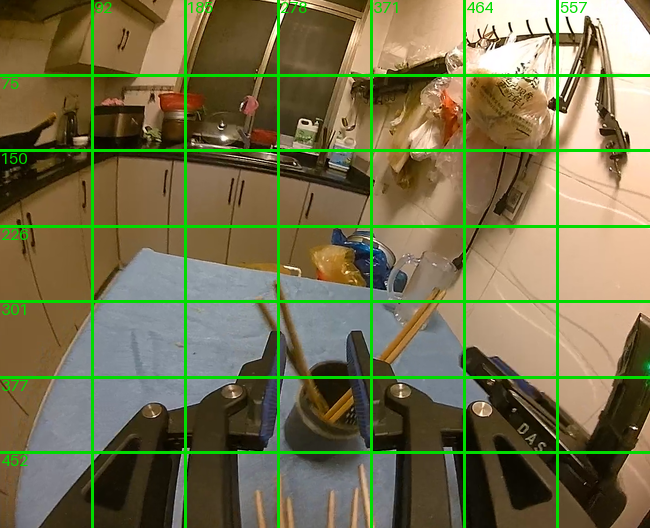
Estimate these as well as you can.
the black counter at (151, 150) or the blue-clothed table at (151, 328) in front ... the blue-clothed table
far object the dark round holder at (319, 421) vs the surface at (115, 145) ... the surface at (115, 145)
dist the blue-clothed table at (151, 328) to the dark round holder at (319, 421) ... 28.2cm
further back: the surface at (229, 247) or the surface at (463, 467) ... the surface at (229, 247)
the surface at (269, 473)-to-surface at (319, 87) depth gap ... 145.2cm
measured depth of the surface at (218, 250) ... 146.4cm
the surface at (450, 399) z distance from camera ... 38.3cm
